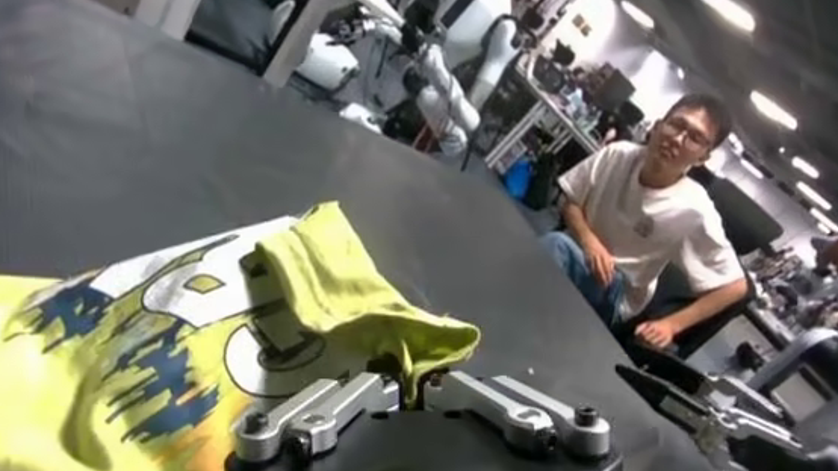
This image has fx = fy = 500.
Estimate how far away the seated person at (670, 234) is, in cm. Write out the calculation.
Actual size ~ 64.1 cm
Endpoints: (614, 143), (719, 313)
Size in the image = sqrt((719 - 614)**2 + (313 - 143)**2) = 200 px
Distance from the camera = focal length * actual size / size in the image = 500 * 64.1 / 200 = 160.2 cm
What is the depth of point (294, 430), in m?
0.154
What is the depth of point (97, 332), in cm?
21.8
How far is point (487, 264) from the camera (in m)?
0.637
